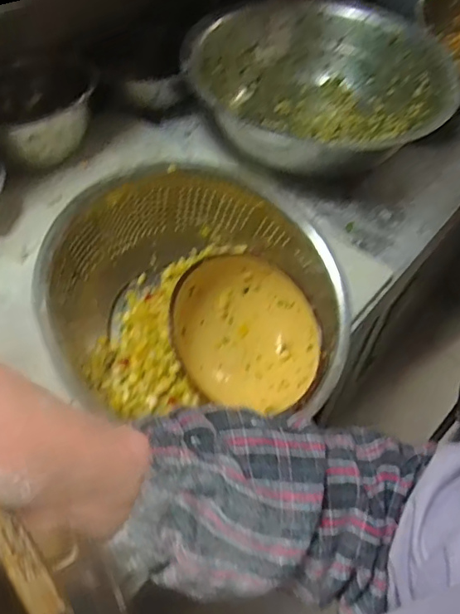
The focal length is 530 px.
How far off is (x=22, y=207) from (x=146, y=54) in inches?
17.41

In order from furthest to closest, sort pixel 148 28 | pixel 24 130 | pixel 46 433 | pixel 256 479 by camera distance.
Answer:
pixel 148 28 > pixel 24 130 > pixel 256 479 > pixel 46 433

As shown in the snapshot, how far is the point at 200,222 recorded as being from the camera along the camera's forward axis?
69.9cm

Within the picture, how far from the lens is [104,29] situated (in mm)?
1008

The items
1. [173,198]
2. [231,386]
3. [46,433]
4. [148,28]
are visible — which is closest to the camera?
[46,433]

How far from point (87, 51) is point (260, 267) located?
651 mm

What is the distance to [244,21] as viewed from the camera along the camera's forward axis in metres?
1.039

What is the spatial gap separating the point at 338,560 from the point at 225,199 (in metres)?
0.490

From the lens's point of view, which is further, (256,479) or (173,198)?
(173,198)

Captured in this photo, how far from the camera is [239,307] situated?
2.071 feet

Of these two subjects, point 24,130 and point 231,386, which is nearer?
point 231,386

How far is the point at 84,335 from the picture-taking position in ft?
1.978

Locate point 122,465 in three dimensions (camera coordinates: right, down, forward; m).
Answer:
(-0.049, 0.072, 0.239)

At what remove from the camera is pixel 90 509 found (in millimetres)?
239

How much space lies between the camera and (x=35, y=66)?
37.63 inches

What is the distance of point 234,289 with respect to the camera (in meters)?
0.624

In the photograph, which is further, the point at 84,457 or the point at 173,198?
the point at 173,198

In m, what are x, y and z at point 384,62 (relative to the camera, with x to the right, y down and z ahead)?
(0.305, -0.480, 1.066)

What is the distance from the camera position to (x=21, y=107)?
97.5 centimetres

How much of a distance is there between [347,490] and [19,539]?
166 millimetres

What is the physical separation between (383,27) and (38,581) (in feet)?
3.616

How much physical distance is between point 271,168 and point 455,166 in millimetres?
369

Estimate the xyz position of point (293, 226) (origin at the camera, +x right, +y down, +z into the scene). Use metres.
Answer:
(0.078, -0.097, 0.654)
